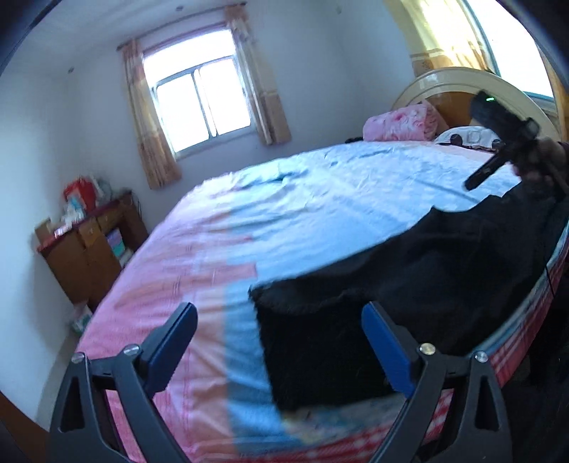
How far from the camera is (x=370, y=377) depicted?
0.130 m

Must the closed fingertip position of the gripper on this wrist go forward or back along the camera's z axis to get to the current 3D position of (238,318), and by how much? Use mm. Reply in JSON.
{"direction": "forward", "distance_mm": 108}

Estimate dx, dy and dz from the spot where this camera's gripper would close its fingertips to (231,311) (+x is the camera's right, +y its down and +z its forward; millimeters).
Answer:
(-55, 47, 119)

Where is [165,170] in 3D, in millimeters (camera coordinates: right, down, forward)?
(-1114, -730, 1887)

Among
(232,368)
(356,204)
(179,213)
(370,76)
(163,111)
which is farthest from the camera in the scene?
(163,111)

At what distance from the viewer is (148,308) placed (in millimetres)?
272

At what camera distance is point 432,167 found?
1.788 feet

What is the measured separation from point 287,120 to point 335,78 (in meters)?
0.812

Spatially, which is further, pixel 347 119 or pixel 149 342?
pixel 347 119

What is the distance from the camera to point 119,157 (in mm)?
1749

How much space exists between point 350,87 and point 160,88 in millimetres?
2137

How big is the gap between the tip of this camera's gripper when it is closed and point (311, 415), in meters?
0.106

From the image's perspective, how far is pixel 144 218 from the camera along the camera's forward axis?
81.68 inches

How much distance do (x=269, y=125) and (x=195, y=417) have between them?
2.204 meters

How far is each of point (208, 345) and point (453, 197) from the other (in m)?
0.529

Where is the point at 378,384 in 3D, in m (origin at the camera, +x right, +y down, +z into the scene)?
(0.078, 0.107, 0.126)

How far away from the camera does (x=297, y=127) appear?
6.757 ft

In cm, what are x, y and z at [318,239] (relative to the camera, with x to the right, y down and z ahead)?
(6.9, -0.7, 35.7)

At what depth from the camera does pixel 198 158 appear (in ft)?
6.591

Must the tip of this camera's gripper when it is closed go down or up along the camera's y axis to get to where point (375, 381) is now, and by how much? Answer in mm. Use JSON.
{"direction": "down", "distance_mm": 70}

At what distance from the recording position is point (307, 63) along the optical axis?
1.756m

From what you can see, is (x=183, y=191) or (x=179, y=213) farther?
(x=183, y=191)

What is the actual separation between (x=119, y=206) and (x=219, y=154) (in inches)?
44.81

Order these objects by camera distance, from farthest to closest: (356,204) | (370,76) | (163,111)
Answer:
(163,111) > (370,76) > (356,204)

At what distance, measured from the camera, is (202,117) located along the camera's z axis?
1.906 m

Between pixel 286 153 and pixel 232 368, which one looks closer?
pixel 232 368

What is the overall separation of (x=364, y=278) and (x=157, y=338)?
203 mm
